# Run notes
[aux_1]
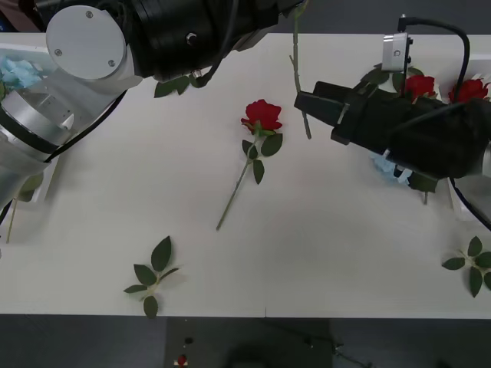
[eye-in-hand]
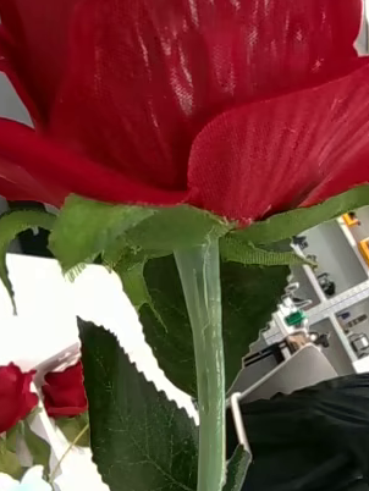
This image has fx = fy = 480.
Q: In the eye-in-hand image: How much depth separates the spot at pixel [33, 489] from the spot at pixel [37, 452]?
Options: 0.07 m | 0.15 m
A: 0.15 m
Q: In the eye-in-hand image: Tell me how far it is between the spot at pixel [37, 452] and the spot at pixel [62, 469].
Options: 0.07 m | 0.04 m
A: 0.04 m
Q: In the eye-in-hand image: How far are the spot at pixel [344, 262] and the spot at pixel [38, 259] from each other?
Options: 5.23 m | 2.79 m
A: 5.23 m
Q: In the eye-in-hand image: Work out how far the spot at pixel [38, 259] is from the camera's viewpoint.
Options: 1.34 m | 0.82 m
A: 0.82 m
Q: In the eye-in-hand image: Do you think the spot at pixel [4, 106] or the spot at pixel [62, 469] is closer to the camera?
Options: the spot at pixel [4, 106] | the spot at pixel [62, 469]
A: the spot at pixel [62, 469]
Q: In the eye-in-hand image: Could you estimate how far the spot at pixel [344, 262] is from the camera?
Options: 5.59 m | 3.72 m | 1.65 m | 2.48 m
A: 5.59 m
